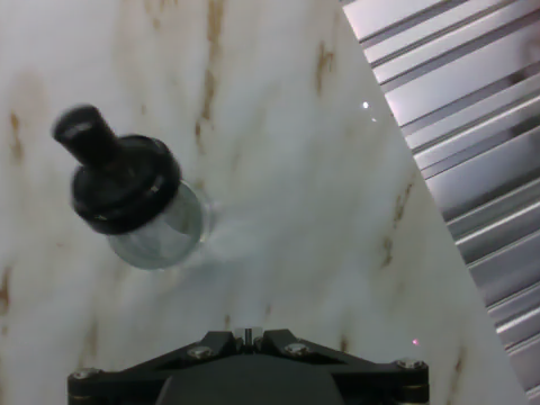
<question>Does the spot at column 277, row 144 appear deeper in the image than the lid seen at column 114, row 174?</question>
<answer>yep</answer>
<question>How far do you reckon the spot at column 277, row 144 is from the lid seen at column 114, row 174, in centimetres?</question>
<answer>17cm</answer>
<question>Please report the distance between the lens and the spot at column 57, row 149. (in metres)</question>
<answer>0.39m</answer>
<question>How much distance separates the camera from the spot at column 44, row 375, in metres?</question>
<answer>0.39m</answer>
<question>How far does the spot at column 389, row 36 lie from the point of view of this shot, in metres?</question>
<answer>0.42m</answer>
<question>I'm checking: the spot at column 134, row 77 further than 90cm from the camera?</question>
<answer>nope</answer>
